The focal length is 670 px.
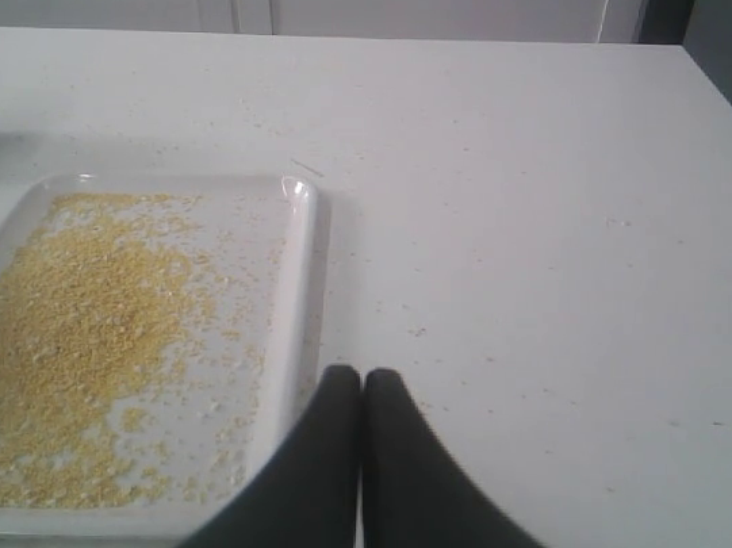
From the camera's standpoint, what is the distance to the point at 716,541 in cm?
27.0

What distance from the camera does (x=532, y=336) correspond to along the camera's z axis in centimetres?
35.5

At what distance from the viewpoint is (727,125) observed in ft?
1.761

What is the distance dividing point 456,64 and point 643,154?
215mm

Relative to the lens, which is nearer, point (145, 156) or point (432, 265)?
point (432, 265)

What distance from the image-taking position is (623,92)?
1.921 feet

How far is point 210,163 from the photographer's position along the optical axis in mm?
495

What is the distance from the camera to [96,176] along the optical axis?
47.3cm

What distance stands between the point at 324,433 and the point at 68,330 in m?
0.306

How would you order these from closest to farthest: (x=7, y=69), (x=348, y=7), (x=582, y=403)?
(x=582, y=403), (x=7, y=69), (x=348, y=7)

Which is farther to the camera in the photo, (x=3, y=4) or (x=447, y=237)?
(x=3, y=4)

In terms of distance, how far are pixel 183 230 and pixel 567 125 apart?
1.037ft

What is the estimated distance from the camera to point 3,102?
0.575m

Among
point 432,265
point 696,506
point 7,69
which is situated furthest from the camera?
point 7,69

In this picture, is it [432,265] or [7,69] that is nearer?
[432,265]

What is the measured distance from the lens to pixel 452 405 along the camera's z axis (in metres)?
0.321

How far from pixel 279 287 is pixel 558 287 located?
0.160 m

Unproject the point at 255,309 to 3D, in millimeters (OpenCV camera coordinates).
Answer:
(-61, 19, 370)

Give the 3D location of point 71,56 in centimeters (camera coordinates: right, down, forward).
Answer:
(-29.2, -21.6, 65.4)

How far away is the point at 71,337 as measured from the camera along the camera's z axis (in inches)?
13.89

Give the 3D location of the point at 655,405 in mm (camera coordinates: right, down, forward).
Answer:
(136, 61, 321)

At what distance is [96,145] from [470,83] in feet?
1.071
